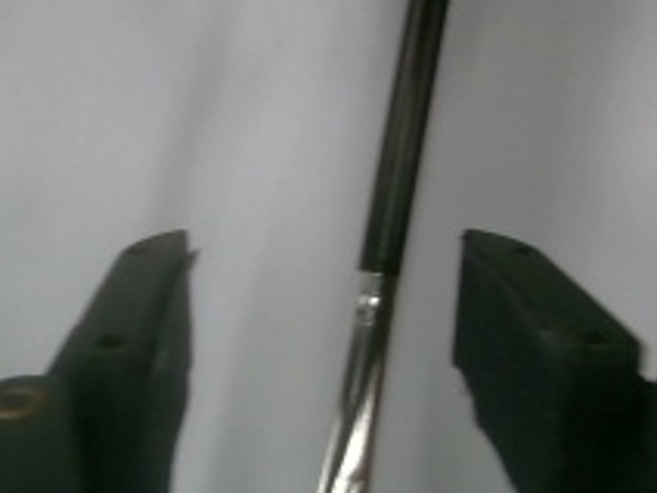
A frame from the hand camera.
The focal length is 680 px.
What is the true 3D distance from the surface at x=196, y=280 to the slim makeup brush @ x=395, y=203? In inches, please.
2.8
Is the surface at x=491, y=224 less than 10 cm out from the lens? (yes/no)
no
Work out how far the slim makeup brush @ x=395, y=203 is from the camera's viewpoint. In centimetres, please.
11.5
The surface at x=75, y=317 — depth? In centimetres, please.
16.1
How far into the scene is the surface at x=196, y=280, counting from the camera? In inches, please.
6.7
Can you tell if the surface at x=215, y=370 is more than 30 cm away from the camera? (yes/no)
no
